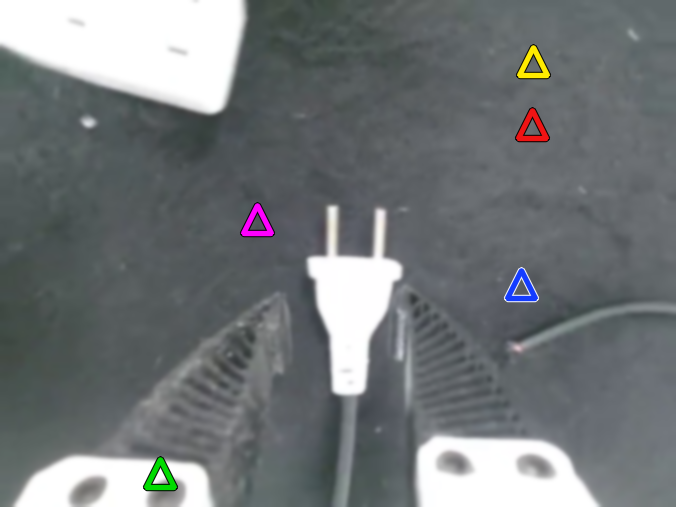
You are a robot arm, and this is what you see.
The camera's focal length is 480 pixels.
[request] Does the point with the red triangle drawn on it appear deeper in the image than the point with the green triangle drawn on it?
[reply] Yep.
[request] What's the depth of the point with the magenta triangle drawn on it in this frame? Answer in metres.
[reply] About 0.131 m.
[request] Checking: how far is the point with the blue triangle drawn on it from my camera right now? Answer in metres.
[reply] About 0.143 m.
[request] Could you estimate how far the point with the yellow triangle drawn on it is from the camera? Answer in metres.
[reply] About 0.134 m.
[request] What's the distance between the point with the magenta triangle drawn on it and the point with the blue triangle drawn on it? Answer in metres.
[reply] About 0.080 m.
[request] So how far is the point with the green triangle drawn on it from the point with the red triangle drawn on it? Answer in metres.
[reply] About 0.126 m.
